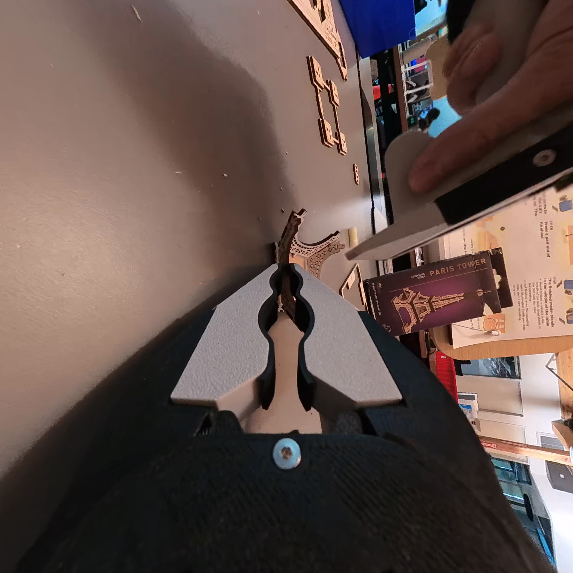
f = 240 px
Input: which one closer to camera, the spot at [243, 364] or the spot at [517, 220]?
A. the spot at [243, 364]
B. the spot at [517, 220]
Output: A. the spot at [243, 364]
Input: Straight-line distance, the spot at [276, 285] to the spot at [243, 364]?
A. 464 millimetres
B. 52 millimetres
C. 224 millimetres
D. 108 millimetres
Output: B. 52 millimetres
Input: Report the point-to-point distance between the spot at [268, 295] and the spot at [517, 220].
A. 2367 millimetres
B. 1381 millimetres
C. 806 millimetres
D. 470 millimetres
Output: D. 470 millimetres
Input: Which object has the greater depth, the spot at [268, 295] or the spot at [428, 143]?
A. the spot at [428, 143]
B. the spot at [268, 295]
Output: A. the spot at [428, 143]
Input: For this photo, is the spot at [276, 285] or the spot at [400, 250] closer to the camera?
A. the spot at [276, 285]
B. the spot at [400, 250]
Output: A. the spot at [276, 285]
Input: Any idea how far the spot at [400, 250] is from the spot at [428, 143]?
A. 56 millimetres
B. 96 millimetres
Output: A. 56 millimetres
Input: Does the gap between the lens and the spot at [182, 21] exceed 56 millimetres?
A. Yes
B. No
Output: A. Yes
